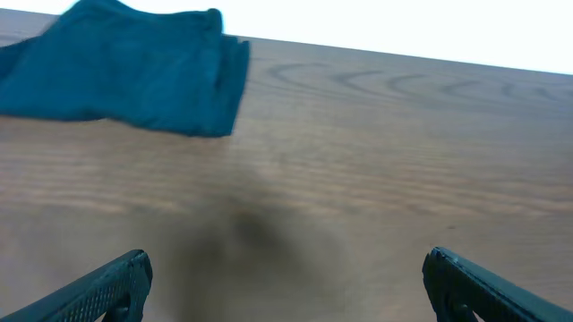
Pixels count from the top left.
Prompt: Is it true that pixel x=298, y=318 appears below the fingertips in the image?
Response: Yes.

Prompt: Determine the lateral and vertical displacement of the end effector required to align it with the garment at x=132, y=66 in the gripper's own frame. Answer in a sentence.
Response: Lining the jaws up with the garment requires a translation of 0.203 meters to the left and 0.019 meters up.

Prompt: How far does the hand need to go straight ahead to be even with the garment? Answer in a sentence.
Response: In the pointing direction, the distance still to close between the jaws and the garment is 0.320 meters.

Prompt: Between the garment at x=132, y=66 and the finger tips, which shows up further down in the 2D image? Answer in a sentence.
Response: The finger tips are further down in the 2D image.

